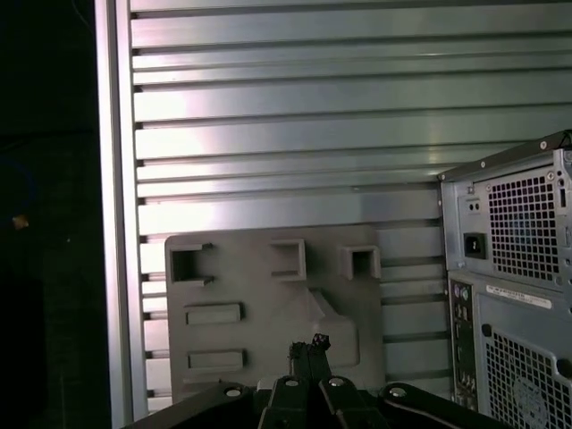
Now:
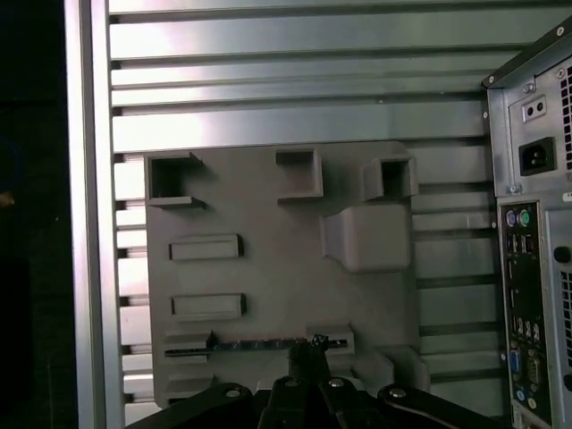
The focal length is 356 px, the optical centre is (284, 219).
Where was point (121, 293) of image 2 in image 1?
[146, 348]
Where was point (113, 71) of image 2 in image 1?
[138, 168]
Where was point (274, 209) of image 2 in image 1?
[269, 283]
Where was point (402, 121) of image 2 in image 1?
[373, 207]
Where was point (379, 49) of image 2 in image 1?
[354, 148]
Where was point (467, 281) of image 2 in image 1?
[425, 336]
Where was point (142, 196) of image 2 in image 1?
[163, 270]
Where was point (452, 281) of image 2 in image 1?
[413, 337]
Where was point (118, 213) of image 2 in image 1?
[143, 283]
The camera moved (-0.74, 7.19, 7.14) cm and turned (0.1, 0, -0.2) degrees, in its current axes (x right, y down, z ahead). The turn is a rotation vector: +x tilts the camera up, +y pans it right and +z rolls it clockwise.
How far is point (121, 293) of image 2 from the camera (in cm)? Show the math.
Same point in image 1: (146, 348)
Lens distortion: small
Corrected for the turn = (146, 348) rotated by (-0.1, 0, 0.2) degrees = (145, 348)
Shift in y = 348 - 293 = 55 px
Pixels from centre = 348 - 219 = 129 px
Depth = (focal length * move down - pixels from centre * move ahead) / shift = (356 * 7.19 - 129 * 7.14) / 55 = (2559.64 - 921.06) / 55 = 1638.58 / 55 = 29.8 cm
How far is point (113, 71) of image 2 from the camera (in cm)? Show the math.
Same point in image 1: (138, 168)
Lens distortion: small
Corrected for the turn = (138, 168) rotated by (-0.1, 0, 0.2) degrees = (138, 168)
Shift in y = 168 - 71 = 97 px
Pixels from centre = 168 - 219 = -51 px
Depth = (focal length * move down - pixels from centre * move ahead) / shift = (356 * 7.19 - (-51) * 7.14) / 97 = (2559.64 - (-364.14)) / 97 = 2923.78 / 97 = 30.1 cm
